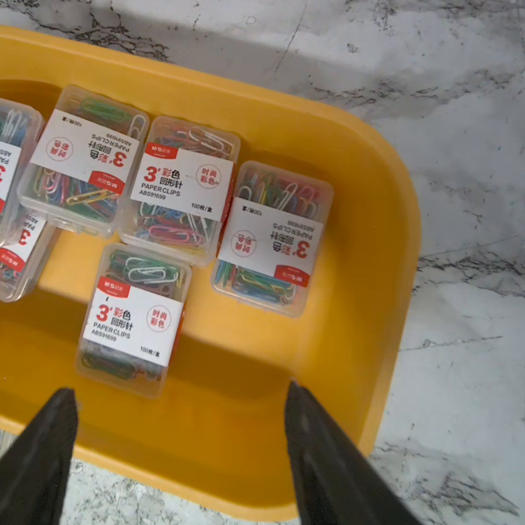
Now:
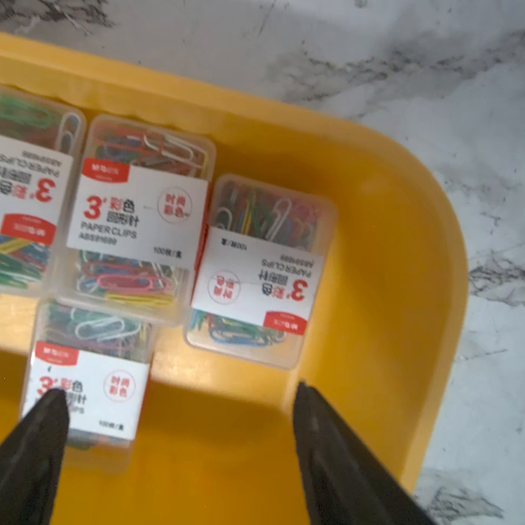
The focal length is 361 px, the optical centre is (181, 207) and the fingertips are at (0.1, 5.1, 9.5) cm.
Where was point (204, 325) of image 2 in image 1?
[228, 275]
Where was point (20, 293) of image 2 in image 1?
[97, 226]
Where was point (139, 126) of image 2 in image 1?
[186, 124]
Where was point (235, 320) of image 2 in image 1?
[252, 271]
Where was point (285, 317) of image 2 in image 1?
[292, 270]
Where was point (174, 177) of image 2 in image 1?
[209, 158]
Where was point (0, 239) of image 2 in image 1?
[87, 189]
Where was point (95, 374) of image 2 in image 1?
[141, 307]
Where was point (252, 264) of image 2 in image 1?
[266, 226]
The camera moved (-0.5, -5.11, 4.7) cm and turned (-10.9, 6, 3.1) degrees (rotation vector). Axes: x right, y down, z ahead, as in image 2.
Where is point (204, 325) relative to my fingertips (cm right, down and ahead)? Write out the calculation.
Same point in image 1: (228, 275)
Lens distortion: small
With the camera's turn undone = (228, 275) rotated by (10.9, -6, -3.1) degrees = (191, 204)
Shift in y = 204 - 325 = -121 px
Pixels from centre = 204 - 207 = -3 px
Depth = (focal length · move down - pixels from centre · move ahead) / shift = (361 · (-5.11) - (-3) · 4.7) / (-121) = (-1844.71 - (-14.1)) / (-121) = -1830.61 / (-121) = 15.1 cm
Right of the camera ≈ 1.0 cm
Down from the camera ≈ 4.6 cm
Offset = (right, down, depth) - fingertips = (1.0, 4.6, 15.1) - (0.1, 5.1, 9.5) = (0.9, -0.5, 5.6) cm
Between the fingers? no
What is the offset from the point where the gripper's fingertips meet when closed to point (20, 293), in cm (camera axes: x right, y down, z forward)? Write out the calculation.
Same point in image 1: (97, 226)
Lens distortion: small
With the camera's turn undone = (97, 226) rotated by (10.9, -6, -3.1) degrees = (54, 162)
Shift in y = 162 - 293 = -131 px
Pixels from centre = 162 - 207 = -45 px
Depth = (focal length · move down - pixels from centre · move ahead) / shift = (361 · (-5.11) - (-45) · 4.7) / (-131) = (-1844.71 - (-211.5)) / (-131) = -1633.21 / (-131) = 12.5 cm
Right of the camera ≈ -5.5 cm
Down from the camera ≈ 2.8 cm
Offset = (right, down, depth) - fingertips = (-5.5, 2.8, 12.5) - (0.1, 5.1, 9.5) = (-5.6, -2.3, 3.0) cm
Between the fingers? no
